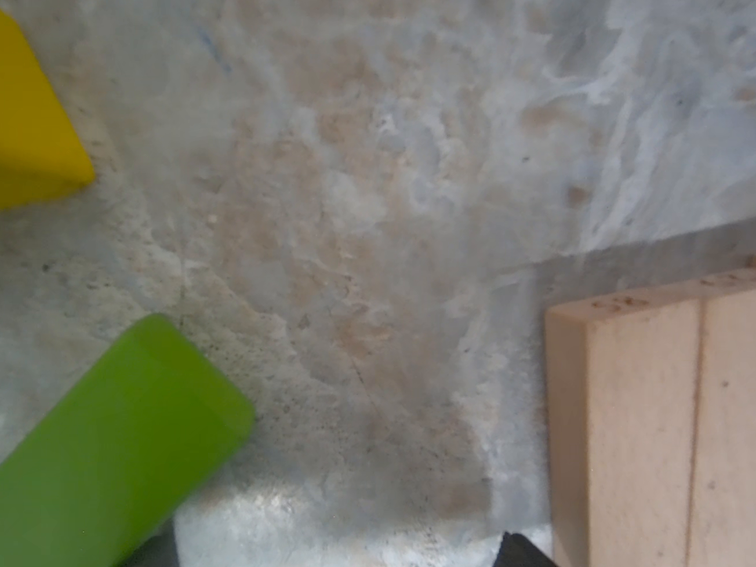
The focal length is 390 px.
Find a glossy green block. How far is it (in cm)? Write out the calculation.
Position in the image: (153, 418)
Edge pixels: (37, 425), (148, 535)
Size in pixels = √((148 − 37)² + (535 − 425)²) = 156 px
Real size ≈ 2.9 cm
Distance from the camera = focal length × real size ÷ size in pixels = 390 × 2.9 ÷ 156 = 7.2 cm
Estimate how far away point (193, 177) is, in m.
0.077
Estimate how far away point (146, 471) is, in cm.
7.5
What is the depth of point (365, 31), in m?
0.073
